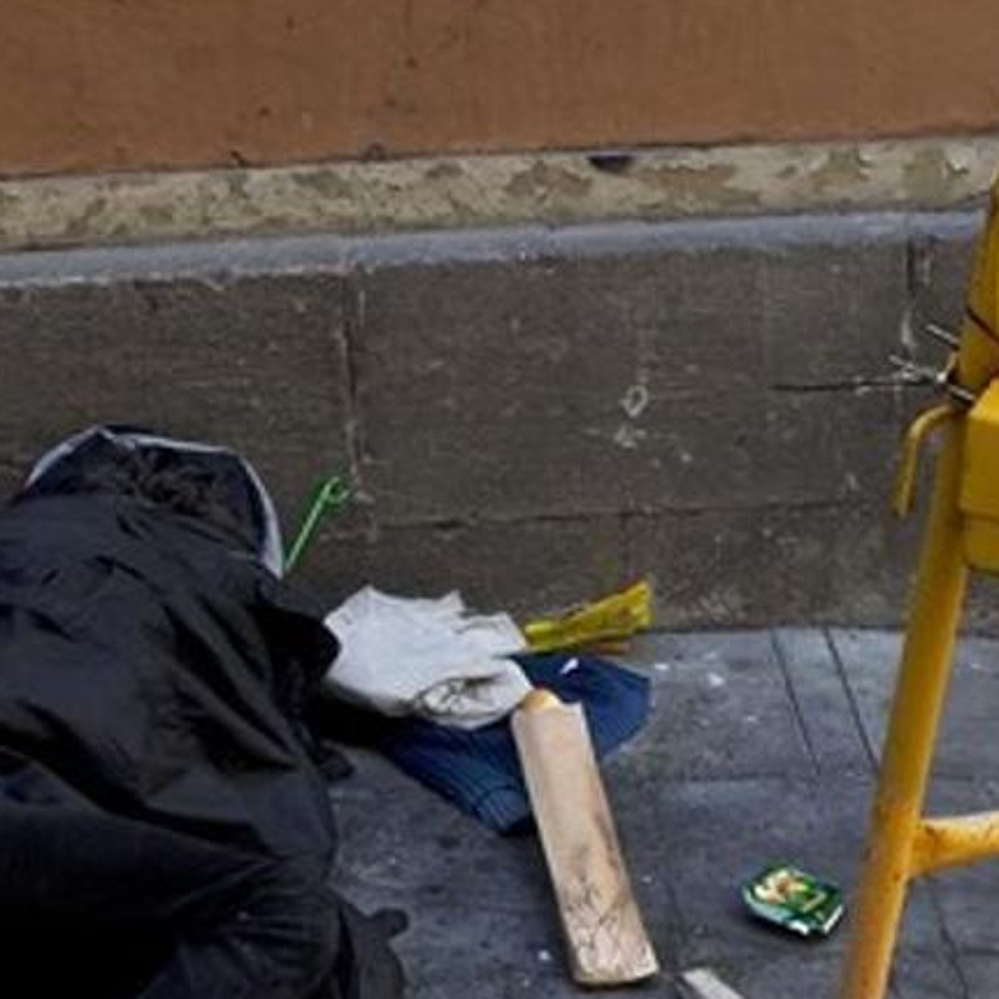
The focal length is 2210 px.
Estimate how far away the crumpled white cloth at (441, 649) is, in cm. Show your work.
Edges: (327, 671), (533, 688)
Actual span ~ 39.9 cm
Span in the image = sqrt((533 - 327)**2 + (688 - 671)**2) = 207 px
Depth = focal length * actual span / span in the image = 2210 * 39.9 / 207 = 426.0 cm
